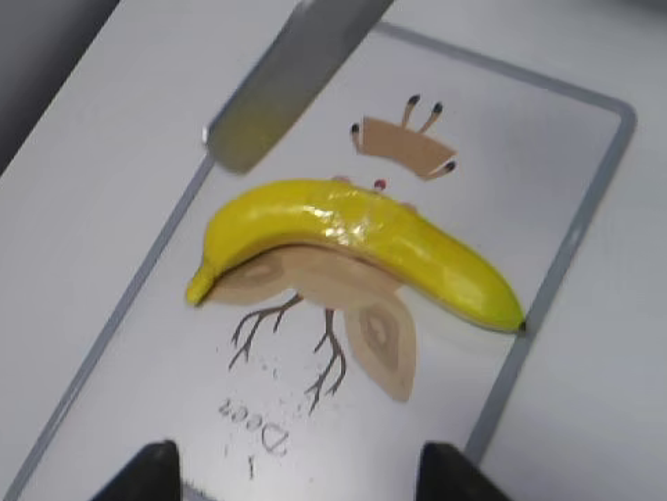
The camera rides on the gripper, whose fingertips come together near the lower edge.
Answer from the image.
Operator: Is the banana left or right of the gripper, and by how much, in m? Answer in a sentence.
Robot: For the fingers to line up with the banana, the hand should shift 0.022 m to the right.
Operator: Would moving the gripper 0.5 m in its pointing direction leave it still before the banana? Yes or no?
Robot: no
